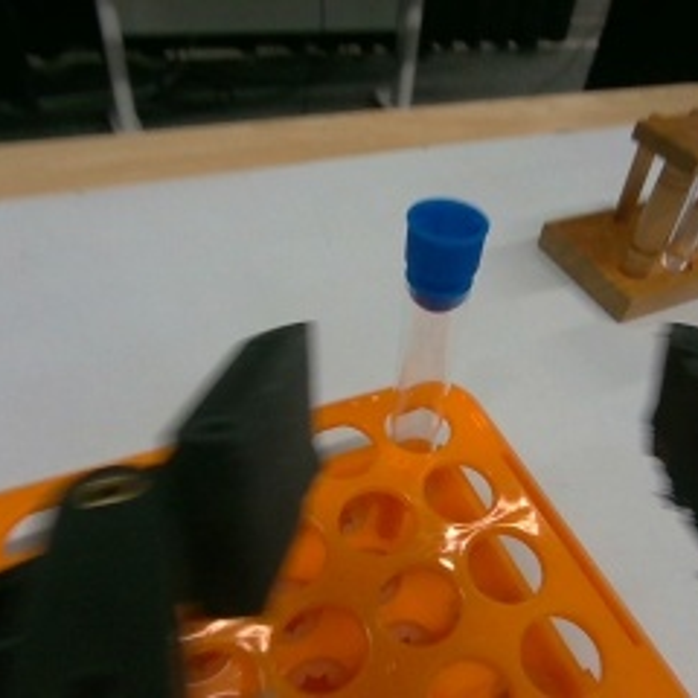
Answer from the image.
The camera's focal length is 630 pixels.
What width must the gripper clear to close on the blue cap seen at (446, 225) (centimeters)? My estimate is 1.4cm.
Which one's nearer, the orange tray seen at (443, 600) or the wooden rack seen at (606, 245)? The nearer one is the orange tray.
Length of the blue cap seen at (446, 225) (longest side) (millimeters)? Somewhere around 22mm.
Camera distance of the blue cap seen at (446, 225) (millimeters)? 127mm or so.
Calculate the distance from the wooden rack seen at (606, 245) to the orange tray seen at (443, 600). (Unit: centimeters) Just about 22.7cm.
